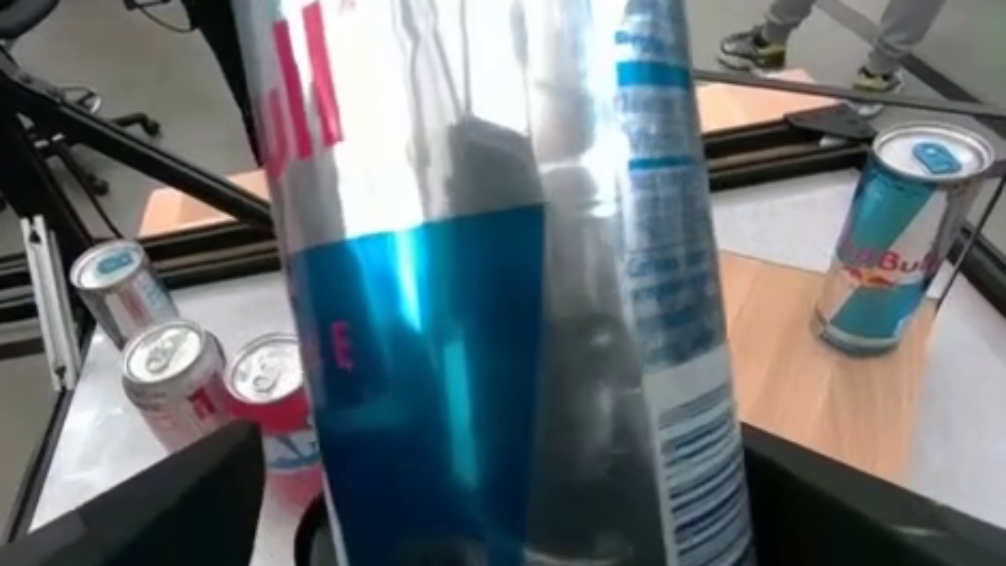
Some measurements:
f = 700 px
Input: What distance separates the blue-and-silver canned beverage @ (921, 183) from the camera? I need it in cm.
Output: approximately 35.1 centimetres
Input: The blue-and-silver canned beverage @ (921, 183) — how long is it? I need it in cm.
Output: approximately 13.7 centimetres
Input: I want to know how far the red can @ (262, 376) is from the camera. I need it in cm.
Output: approximately 39.5 centimetres
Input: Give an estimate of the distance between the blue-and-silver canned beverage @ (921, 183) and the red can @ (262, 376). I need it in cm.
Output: approximately 36.2 centimetres
